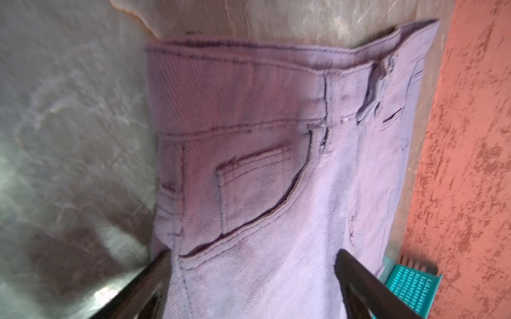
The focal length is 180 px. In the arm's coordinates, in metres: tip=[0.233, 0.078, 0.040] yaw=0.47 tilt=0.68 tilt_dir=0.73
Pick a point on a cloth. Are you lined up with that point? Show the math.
Cloth: at (283, 124)
Where the gripper would land if it went straight down: (233, 236)
Offset right in the image ≈ 0.038 m
Offset up in the image ≈ 0.061 m
Image right, in the arm's axes = (cos(yaw), sin(yaw)) = (cos(0.47), sin(0.47)) = (0.892, 0.453)
Image up, in the arm's axes = (-sin(yaw), cos(yaw)) = (-0.453, 0.892)
Move = offset right × image right + offset up × image up = 0.038 × (0.892, 0.453) + 0.061 × (-0.453, 0.892) = (0.006, 0.072) m
Target = tip + move = (0.233, 0.078) + (0.006, 0.072) = (0.239, 0.150) m
Length of the move = √(0.006² + 0.072²) = 0.072 m
Lined up (within 0.02 m)? 0.072 ≥ 0.02, so no
